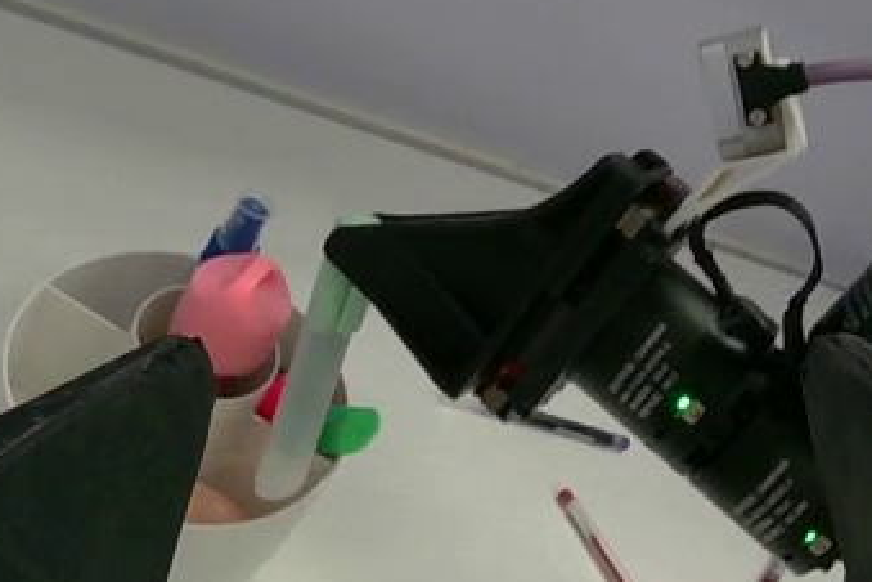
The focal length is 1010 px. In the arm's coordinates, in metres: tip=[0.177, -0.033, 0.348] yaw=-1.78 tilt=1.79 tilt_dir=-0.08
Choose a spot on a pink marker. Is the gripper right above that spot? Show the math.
Pink marker: at (237, 300)
Going straight down, the gripper lands: below the picture
Error right in the picture ≈ -0.026 m
Error up in the picture ≈ 0.188 m
Picture right, in the arm's axes = (cos(yaw), sin(yaw)) = (cos(-1.78), sin(-1.78)) = (-0.208, -0.978)
Picture up, in the arm's axes = (-sin(yaw), cos(yaw)) = (0.978, -0.208)
Move = error right * picture right + error up * picture up = -0.026 * (-0.208, -0.978) + 0.188 * (0.978, -0.208) = (0.189, -0.014) m
Target = tip + move = (0.177, -0.033) + (0.189, -0.014) = (0.366, -0.047) m
Distance to move = sqrt(0.189^2 + (-0.014)^2) = 0.190 m
Lined up (within 0.02 m)? 0.190 >= 0.02, so no
